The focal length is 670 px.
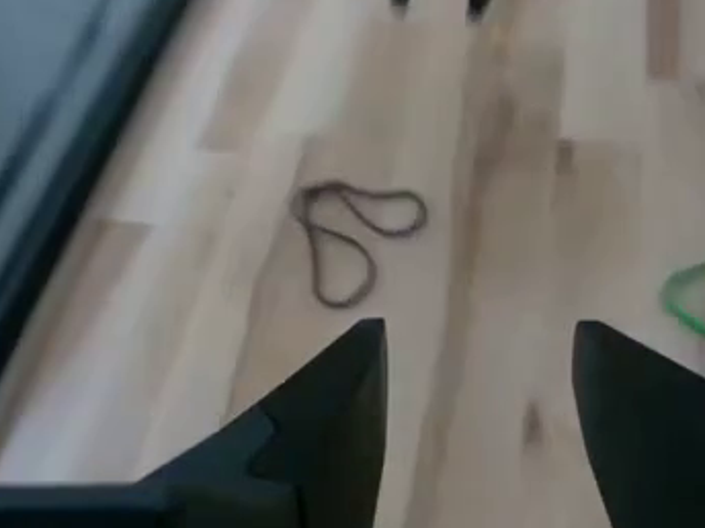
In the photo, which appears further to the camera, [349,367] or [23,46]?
[23,46]

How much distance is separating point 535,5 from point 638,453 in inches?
14.93

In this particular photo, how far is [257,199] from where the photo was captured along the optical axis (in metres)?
0.38

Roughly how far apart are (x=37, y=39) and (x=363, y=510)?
92.62 inches

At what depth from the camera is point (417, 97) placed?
1.275 feet

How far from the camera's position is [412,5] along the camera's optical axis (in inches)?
16.89

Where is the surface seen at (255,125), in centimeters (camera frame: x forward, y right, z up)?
(41.3, -5.9, 8.6)

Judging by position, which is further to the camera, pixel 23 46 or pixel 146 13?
pixel 23 46

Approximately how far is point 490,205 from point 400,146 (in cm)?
6.7

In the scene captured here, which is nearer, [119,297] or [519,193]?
[519,193]

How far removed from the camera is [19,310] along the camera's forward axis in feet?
1.25

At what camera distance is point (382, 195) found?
360 mm

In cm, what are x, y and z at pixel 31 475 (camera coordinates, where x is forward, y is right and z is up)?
(33.9, -15.2, -10.1)

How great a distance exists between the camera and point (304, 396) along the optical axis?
78 mm

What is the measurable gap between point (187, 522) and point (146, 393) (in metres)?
0.32

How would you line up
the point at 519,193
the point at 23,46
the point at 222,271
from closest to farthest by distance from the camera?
the point at 519,193
the point at 222,271
the point at 23,46

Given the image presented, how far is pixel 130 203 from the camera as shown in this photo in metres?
0.41

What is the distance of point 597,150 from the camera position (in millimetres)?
336

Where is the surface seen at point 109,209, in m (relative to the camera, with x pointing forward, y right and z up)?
(0.410, -0.143, 0.033)

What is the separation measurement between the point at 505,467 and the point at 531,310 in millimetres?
73

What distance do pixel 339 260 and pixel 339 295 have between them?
20 millimetres

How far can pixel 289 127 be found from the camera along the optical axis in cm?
40.4

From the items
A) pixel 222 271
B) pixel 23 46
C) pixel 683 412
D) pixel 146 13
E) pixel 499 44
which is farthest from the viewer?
pixel 23 46
